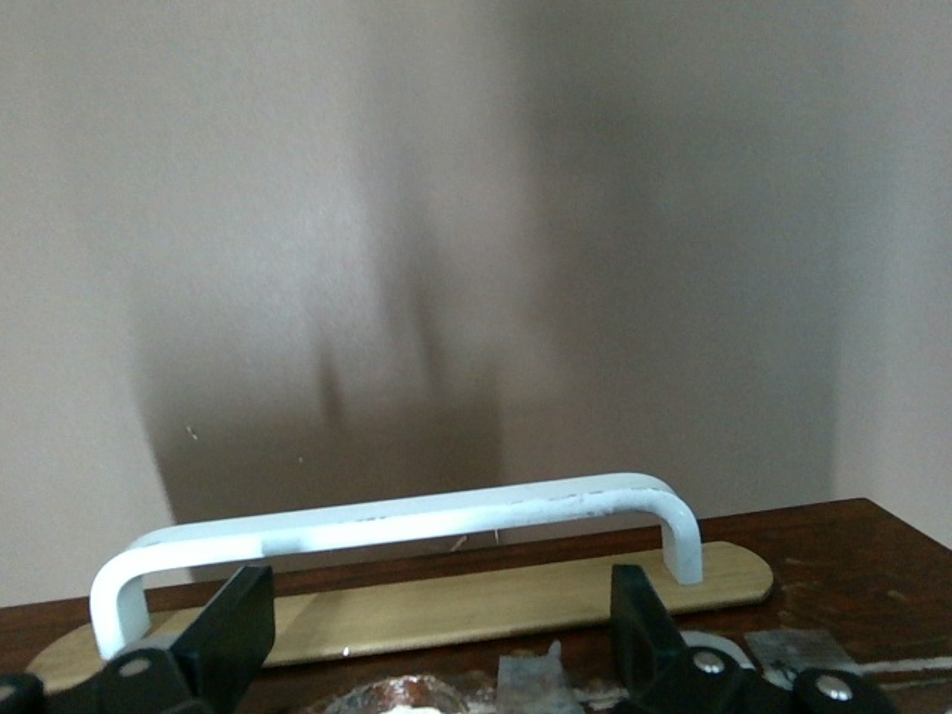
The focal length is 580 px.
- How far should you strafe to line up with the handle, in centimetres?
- right by 4.2 centimeters
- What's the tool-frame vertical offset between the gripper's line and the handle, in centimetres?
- up by 2.3 centimeters
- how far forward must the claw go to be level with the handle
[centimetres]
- 0.6 centimeters
